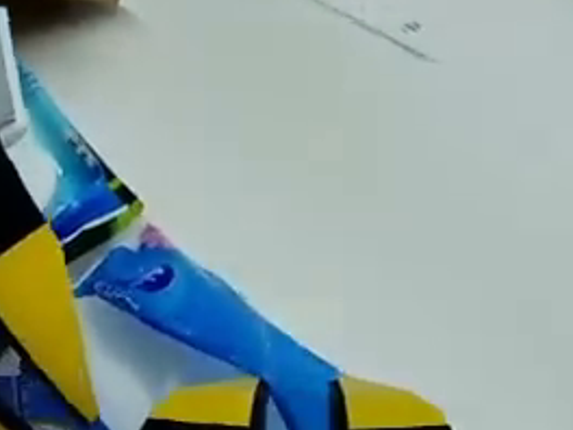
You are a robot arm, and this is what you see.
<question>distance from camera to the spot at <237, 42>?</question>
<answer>approx. 0.334m</answer>
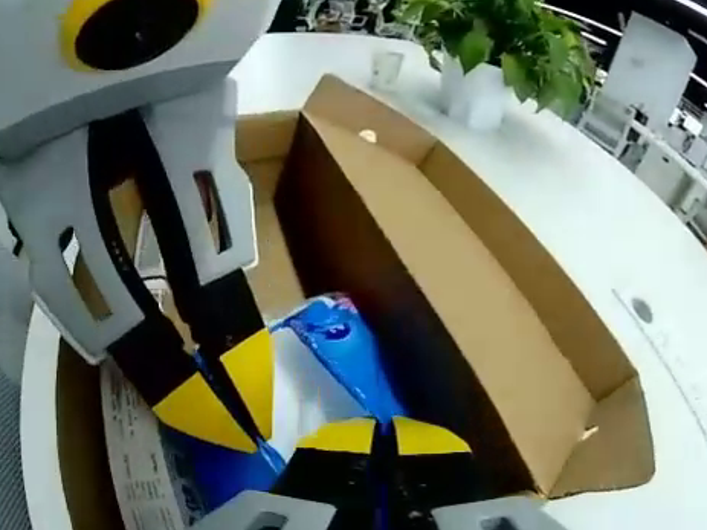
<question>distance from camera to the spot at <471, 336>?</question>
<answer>approx. 0.123m</answer>
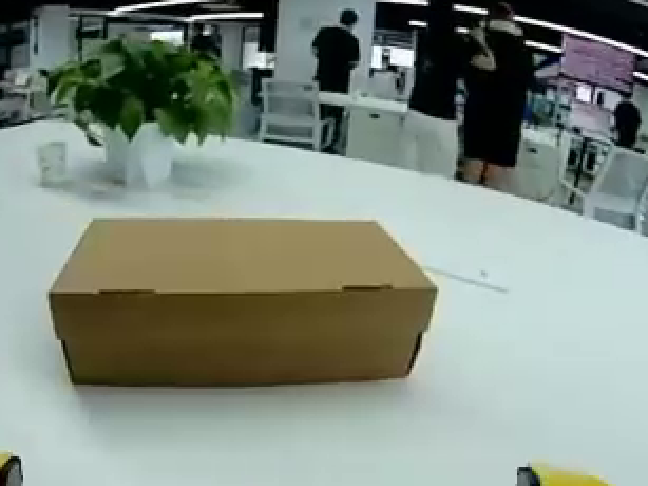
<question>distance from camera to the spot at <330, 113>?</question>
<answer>approx. 3.617m</answer>
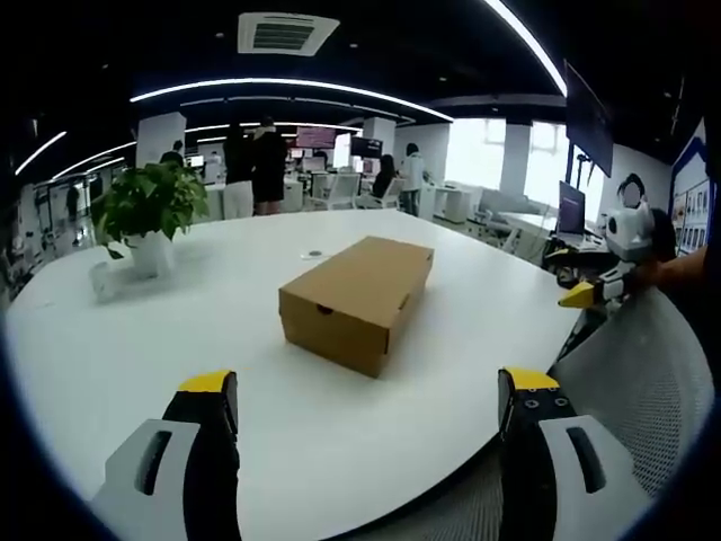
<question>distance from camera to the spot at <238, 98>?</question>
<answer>approx. 3.651m</answer>
